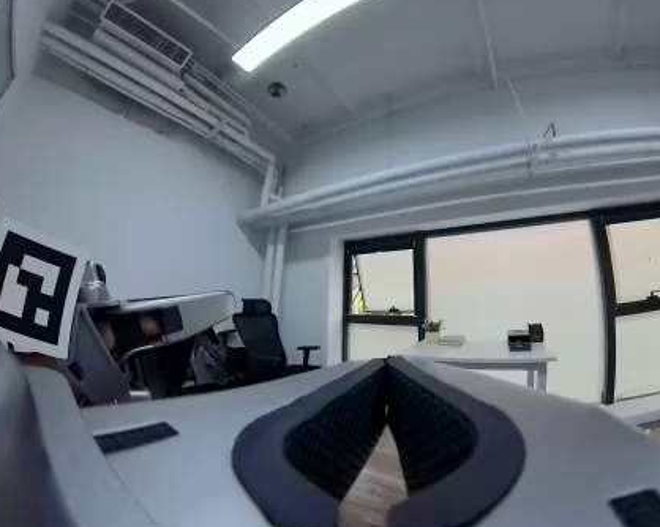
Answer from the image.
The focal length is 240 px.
Relative to the camera, is the white table seen at (487, 354) nearer than the spot at (452, 220)?
yes

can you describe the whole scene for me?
it's a wide, distorted view of a room with pale walls, pipes running along the walls and a long light on the ceiling. there's a dark office chair and a desk on the left, and a white table with a small plant by dark-framed windows on the right. a gripper with dark, ridged fingers fills the bottom, and a black and white square marker shows at the left edge.

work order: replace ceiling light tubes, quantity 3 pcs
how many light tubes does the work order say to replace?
3 pcs

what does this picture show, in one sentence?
a gripper's view of an office-like room with desks, a dark chair, overhead pipes and big windows.

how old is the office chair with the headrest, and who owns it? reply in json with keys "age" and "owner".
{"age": "can't tell from the photo", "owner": "can't tell from the photo"}

